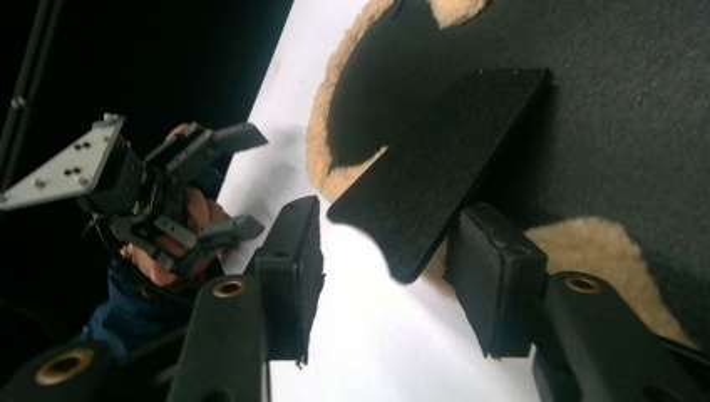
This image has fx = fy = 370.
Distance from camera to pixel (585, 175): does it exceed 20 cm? No
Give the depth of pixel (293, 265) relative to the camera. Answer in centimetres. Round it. Somewhere near 7 cm.
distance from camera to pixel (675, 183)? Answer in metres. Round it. That's 0.08 m.
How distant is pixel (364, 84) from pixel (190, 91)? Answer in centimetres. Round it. Around 69 cm, point to point.
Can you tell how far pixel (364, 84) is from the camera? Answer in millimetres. I'd say 194 mm.
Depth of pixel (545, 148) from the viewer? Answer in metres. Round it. Somewhere near 0.10 m.
